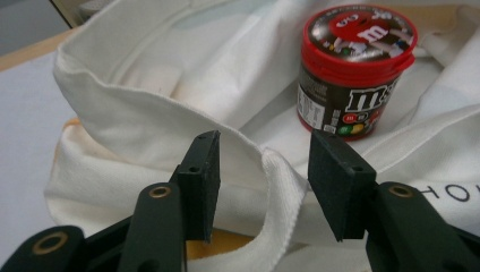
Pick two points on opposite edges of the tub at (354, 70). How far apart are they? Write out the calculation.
True size: about 5.5 cm
Edge pixels: (302, 66), (401, 74)
Size in pixels = sqrt((401 - 302)^2 + (74 - 66)^2) = 99 px
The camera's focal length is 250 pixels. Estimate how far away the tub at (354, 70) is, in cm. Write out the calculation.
Depth = focal length * true size / size in pixels = 250 * 5.5 / 99 = 13.9 cm
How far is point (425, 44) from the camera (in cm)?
21.2
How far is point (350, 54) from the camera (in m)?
0.133
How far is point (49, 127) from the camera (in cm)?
24.0
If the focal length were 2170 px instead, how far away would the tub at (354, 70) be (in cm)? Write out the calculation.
Depth = focal length * true size / size in pixels = 2170 * 5.5 / 99 = 120.6 cm
